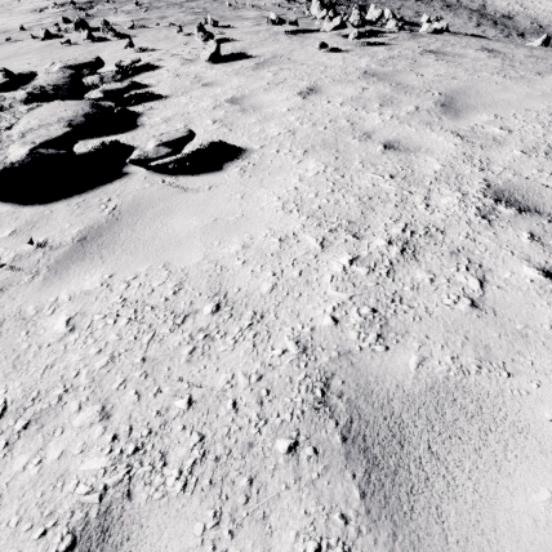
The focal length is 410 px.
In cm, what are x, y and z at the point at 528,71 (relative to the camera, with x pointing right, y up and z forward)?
(371, 301, 577)

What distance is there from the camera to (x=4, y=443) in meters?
1.92

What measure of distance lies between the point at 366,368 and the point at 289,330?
0.47 metres

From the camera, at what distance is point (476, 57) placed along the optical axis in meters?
6.73

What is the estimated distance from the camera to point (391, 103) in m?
4.97

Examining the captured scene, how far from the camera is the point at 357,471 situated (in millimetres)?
1583

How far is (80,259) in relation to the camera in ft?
10.0

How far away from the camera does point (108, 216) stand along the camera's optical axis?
11.6 ft

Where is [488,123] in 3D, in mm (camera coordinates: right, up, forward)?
(2218, 1599, 4140)

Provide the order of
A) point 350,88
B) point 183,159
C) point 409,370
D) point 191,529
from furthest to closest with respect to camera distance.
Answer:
point 350,88 > point 183,159 > point 409,370 > point 191,529

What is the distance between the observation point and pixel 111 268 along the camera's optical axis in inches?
115

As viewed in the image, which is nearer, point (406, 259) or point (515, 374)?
point (515, 374)

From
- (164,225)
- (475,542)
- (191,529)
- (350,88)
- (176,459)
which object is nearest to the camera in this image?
(475,542)

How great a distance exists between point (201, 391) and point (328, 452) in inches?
26.0

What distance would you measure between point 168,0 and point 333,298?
3300cm

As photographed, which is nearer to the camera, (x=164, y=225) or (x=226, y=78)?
(x=164, y=225)

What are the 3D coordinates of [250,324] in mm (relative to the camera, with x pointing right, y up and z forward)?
(-134, -262, 2290)

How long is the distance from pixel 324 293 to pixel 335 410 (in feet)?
2.55

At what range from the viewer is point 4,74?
23.8 ft

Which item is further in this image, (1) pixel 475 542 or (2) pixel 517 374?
(2) pixel 517 374

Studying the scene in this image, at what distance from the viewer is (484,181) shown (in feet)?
10.5

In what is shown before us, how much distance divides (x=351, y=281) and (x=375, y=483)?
1.17 meters

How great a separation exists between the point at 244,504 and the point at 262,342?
2.60ft
